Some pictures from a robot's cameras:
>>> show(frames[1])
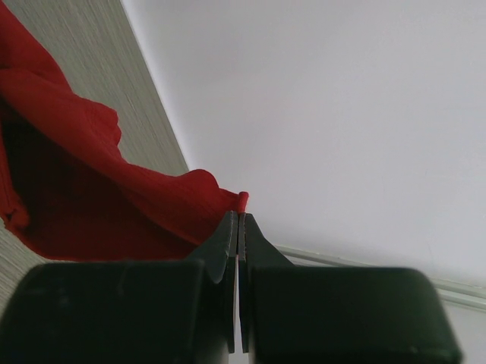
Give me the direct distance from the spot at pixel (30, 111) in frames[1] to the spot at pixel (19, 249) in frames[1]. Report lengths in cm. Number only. 19.8
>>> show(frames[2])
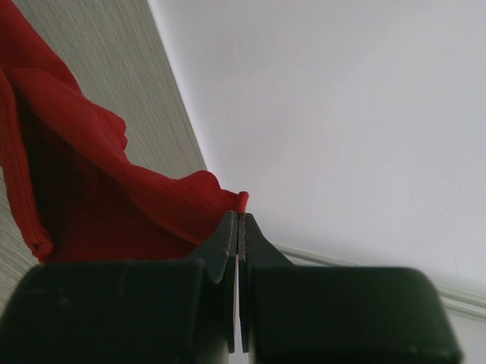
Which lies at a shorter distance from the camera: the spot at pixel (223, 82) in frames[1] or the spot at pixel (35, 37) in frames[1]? spot at pixel (35, 37) in frames[1]
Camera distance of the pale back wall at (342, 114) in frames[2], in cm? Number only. 39.1
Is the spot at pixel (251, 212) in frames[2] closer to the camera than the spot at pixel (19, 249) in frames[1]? No.
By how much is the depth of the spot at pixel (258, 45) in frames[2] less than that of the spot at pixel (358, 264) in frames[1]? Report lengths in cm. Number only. 20.0
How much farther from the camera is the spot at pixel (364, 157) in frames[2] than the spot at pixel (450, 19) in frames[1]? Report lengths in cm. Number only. 13.6
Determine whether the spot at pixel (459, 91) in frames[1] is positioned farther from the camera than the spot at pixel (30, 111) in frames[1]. Yes.
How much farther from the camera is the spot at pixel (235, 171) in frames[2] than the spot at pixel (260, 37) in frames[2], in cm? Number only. 19.6
